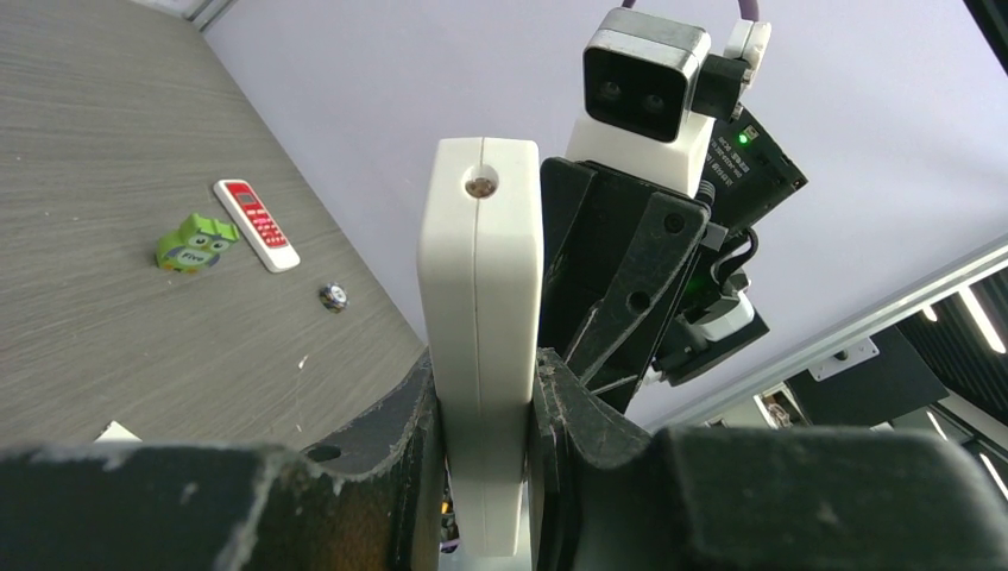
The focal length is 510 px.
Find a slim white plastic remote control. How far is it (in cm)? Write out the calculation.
Location: (239, 199)
Endpoints: (226, 180), (288, 269)
Span in pixels = √((288 − 226)² + (269 − 180)²) = 108 px
Real span ≈ 13.5 cm
Depth = focal length × real span / span in pixels = 510 × 13.5 / 108 = 63.8 cm
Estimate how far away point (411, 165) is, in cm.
85.4
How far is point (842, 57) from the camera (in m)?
0.725
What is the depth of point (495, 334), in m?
0.090
